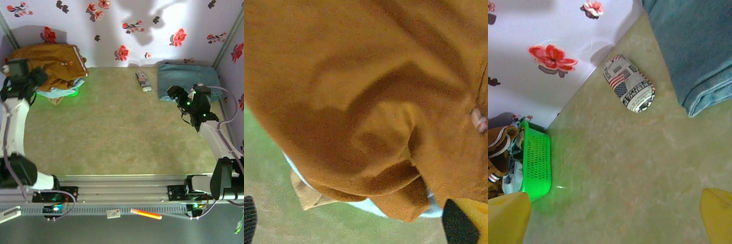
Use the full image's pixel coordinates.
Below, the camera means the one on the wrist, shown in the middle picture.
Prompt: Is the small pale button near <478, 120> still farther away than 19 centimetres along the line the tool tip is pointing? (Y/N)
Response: N.

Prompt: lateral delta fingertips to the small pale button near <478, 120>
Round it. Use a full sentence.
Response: Centering the tool tip on the small pale button near <478, 120> calls for a sideways translation of 12 centimetres to the right.

